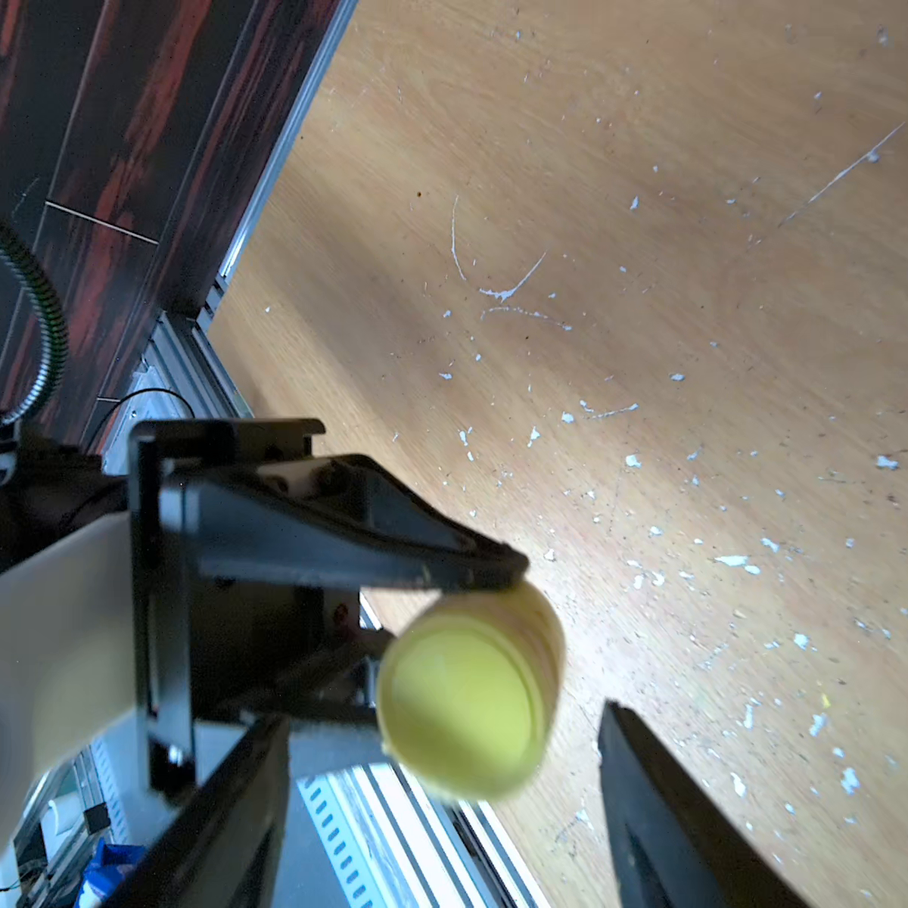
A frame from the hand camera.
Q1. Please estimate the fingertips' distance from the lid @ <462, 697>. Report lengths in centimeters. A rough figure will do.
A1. Approximately 1 cm

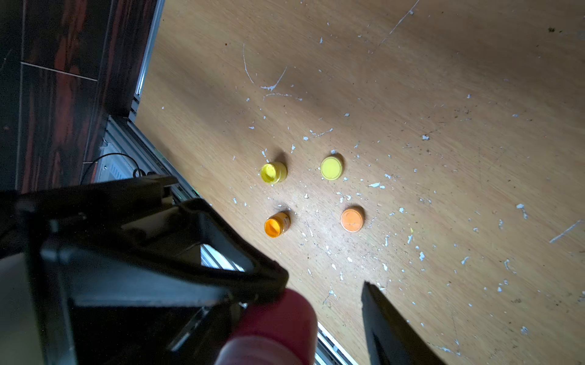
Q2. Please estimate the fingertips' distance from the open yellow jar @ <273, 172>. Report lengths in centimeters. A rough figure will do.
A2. Approximately 24 cm

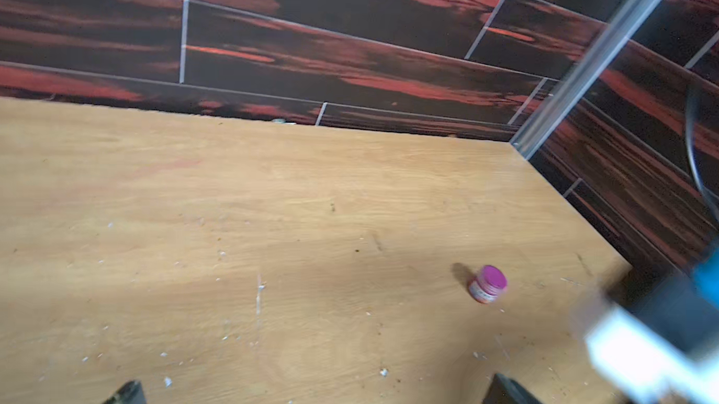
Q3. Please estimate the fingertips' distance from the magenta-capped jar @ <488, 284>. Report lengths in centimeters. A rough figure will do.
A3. Approximately 38 cm

